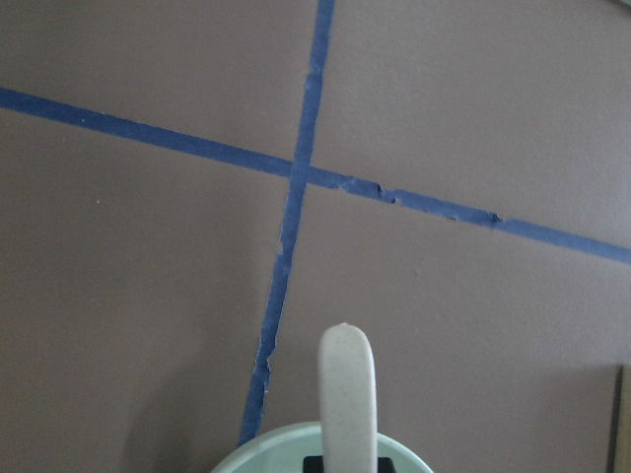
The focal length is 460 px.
Need depth of the surface at (x=455, y=410) from the camera. Report lengths in inches.

11 in

is the surface at (x=28, y=232) behind the surface at (x=414, y=305) depth-wise

no

Which one is deeper in the image, the surface at (x=372, y=170) or the surface at (x=99, y=366)?

the surface at (x=372, y=170)

Guess how far the surface at (x=247, y=218) is from the lens. Report lengths in inches.

10 in

